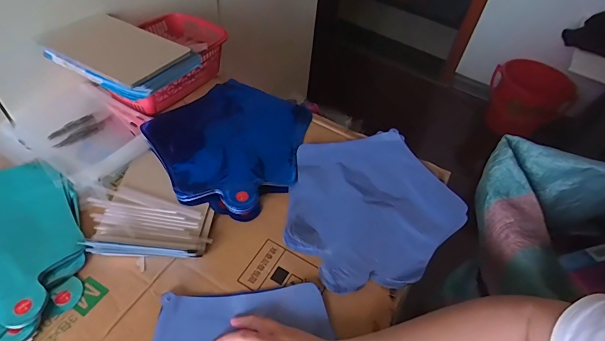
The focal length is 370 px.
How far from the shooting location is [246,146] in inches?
21.74

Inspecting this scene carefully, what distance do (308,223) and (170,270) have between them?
17.1 cm

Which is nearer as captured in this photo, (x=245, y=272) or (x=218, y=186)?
(x=245, y=272)

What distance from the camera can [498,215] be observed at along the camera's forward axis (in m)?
0.531

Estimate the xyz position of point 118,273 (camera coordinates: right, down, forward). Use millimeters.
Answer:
(-207, 116, 416)

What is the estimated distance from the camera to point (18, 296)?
0.376 meters

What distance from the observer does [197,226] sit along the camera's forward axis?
450 millimetres

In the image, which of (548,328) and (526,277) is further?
(526,277)

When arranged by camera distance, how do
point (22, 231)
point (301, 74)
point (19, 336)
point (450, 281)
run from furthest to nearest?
1. point (301, 74)
2. point (450, 281)
3. point (22, 231)
4. point (19, 336)

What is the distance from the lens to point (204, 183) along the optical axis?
48.8 centimetres

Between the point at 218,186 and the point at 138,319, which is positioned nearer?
the point at 138,319

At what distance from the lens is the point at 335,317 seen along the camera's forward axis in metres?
0.405

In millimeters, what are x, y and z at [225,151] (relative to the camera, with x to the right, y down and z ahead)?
(-112, -27, 539)

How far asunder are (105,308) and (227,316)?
0.128m

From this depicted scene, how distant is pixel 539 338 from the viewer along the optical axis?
0.362 m

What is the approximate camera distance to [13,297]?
375mm

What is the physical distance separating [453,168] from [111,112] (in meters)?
2.255

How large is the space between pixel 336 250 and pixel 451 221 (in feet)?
0.563

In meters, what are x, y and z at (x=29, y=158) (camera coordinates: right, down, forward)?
(-0.373, -0.017, 0.506)

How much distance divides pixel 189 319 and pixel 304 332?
120mm

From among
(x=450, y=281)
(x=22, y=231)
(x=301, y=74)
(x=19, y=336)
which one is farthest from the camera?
(x=301, y=74)

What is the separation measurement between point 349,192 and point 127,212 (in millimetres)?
290

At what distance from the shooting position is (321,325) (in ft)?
1.297
